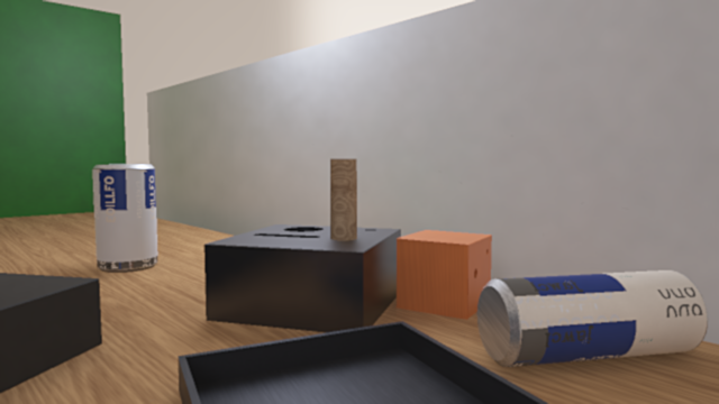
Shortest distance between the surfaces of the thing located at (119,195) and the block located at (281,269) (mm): 173 mm
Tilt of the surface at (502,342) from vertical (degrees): 0 degrees
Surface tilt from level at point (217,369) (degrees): 90 degrees
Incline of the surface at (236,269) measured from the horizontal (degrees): 90 degrees
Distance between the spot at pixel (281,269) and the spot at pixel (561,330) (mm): 197 mm
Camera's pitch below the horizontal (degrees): 5 degrees
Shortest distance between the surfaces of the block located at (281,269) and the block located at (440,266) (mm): 7 mm
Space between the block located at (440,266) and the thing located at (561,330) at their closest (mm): 61 mm
